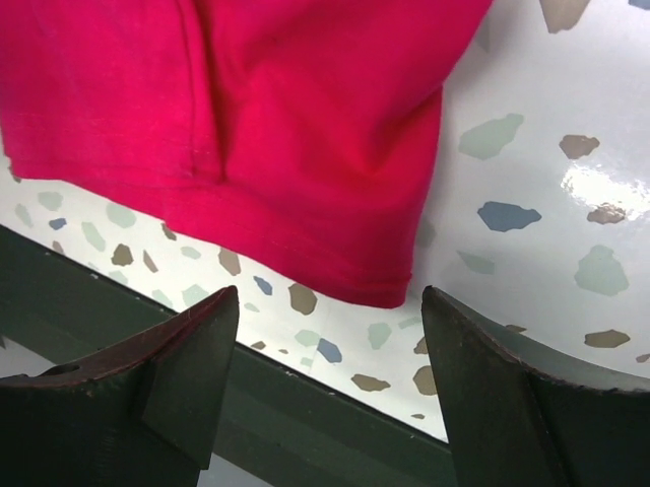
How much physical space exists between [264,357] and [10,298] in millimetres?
205

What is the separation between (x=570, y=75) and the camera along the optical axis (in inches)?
4.43

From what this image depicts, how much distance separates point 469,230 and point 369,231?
0.038 metres

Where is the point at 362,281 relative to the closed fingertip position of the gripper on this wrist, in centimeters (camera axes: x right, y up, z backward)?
(1.2, 0.6, -0.2)

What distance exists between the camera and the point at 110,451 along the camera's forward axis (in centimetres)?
6.5

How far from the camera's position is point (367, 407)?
0.209m

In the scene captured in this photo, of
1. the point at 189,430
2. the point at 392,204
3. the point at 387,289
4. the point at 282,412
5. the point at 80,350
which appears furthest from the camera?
the point at 80,350

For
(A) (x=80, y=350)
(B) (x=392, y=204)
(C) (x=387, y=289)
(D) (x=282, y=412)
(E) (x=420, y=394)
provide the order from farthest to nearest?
(A) (x=80, y=350), (D) (x=282, y=412), (E) (x=420, y=394), (C) (x=387, y=289), (B) (x=392, y=204)

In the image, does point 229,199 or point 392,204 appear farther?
point 229,199

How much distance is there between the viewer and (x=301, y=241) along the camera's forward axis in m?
0.158

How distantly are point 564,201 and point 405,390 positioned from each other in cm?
11.3

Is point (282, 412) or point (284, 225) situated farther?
point (282, 412)

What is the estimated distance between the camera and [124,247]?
0.717ft

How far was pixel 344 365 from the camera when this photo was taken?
20.1cm

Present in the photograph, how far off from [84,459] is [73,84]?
169 millimetres

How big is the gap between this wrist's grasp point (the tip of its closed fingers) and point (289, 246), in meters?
0.028

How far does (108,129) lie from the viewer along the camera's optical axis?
0.572 ft

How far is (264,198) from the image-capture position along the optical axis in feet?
0.501

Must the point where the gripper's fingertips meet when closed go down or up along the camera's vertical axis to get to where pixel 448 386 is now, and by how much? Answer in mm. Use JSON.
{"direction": "down", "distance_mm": 21}

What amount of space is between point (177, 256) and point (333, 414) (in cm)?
11.9

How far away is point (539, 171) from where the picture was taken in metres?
0.127

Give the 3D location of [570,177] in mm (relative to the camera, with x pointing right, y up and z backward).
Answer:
(75, 23, -125)

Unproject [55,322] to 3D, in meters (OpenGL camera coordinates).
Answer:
(-0.193, -0.050, -0.275)

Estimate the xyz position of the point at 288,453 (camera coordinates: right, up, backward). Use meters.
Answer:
(-0.028, -0.127, -0.248)

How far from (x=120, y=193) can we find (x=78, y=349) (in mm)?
151

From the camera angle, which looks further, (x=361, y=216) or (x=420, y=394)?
(x=420, y=394)

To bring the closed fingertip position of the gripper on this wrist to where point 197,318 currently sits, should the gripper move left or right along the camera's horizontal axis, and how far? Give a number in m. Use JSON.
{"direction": "left", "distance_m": 0.036}
